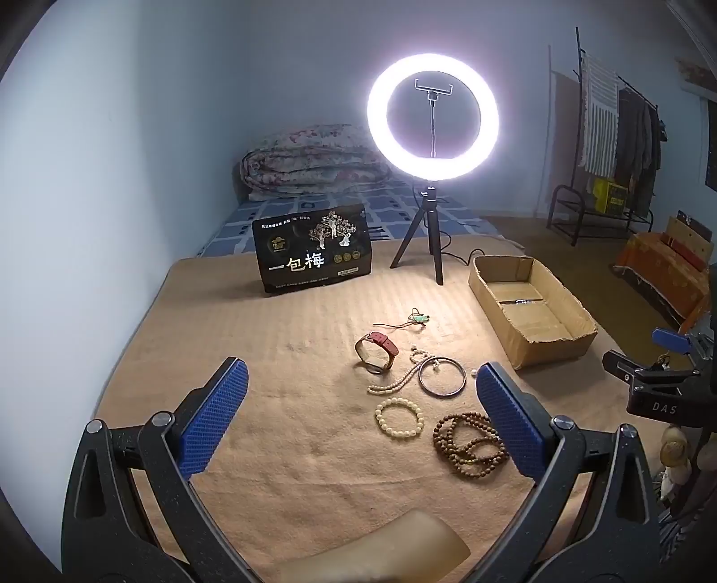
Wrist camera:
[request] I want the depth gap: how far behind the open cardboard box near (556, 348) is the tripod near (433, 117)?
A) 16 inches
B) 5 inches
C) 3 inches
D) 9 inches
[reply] B
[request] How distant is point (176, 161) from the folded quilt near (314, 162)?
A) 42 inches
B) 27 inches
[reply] B
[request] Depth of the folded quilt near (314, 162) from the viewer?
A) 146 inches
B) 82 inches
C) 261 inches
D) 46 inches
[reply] D
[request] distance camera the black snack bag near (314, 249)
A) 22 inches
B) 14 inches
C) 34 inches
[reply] A
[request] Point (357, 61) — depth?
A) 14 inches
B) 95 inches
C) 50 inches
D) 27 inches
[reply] C
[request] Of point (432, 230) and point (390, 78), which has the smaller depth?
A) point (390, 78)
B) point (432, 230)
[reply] A
